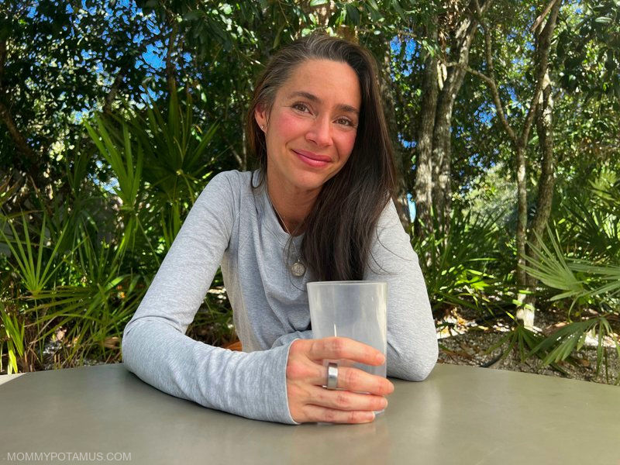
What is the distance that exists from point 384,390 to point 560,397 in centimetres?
30

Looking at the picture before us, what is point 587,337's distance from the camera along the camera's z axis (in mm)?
4156

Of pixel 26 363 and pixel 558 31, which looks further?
pixel 558 31

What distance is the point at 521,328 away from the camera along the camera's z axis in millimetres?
3273

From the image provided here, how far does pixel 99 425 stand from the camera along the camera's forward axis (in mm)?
693

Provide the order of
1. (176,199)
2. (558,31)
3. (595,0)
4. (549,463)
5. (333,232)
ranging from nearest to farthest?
(549,463) → (333,232) → (176,199) → (595,0) → (558,31)

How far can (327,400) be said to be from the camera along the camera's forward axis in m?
0.70

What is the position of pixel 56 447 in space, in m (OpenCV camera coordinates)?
(-0.26, 0.22, 0.62)

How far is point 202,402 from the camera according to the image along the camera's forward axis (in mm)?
777

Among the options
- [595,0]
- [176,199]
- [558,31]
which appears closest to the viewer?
[176,199]

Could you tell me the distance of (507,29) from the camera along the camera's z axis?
231 inches

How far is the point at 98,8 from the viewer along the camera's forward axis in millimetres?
3941

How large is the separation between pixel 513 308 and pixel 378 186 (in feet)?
10.6

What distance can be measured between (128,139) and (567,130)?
4699 mm

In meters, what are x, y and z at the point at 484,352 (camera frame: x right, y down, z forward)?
(1.14, 0.78, 3.95)

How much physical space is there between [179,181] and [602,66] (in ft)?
11.0

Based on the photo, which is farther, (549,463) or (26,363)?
(26,363)

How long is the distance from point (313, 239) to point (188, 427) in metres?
0.69

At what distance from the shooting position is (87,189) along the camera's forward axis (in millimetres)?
3932

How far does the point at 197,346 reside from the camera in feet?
2.85

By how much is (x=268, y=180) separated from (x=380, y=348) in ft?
2.65

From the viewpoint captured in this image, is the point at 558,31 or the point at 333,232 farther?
the point at 558,31

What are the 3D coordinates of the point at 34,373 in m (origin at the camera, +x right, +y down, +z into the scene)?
(-0.46, 0.24, 1.02)
